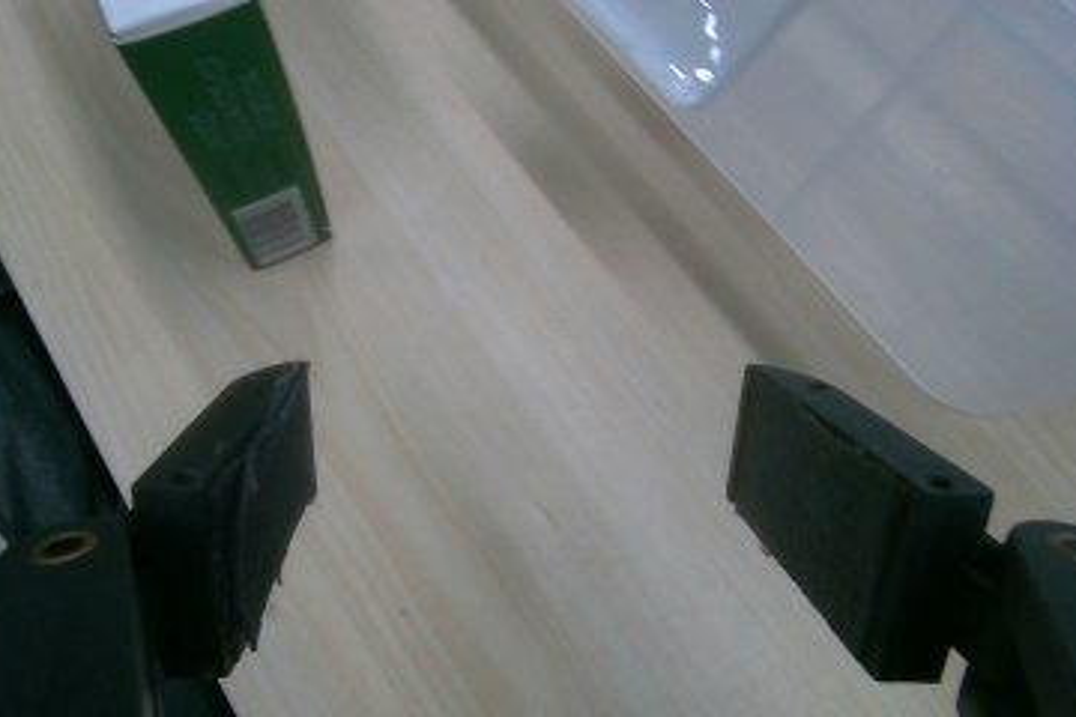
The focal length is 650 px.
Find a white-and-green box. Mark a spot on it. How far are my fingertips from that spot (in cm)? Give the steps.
Where the fingertips would meet: pixel (513, 396), depth ≈ 11.2 cm
White-and-green box: pixel (195, 43), depth ≈ 11.9 cm
Ahead = object depth − fingertip depth = 11.9 − 11.2 = 0.7 cm
Right of the fingertips ≈ -5.8 cm
Down from the fingertips ≈ -6.4 cm
Straight-line distance = √(ahead² + right² + down²) = √(0.7² + (-5.8)² + (-6.4)²) = 8.7 cm
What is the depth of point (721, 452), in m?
0.193
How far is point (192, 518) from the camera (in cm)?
6.4
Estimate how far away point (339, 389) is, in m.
0.192
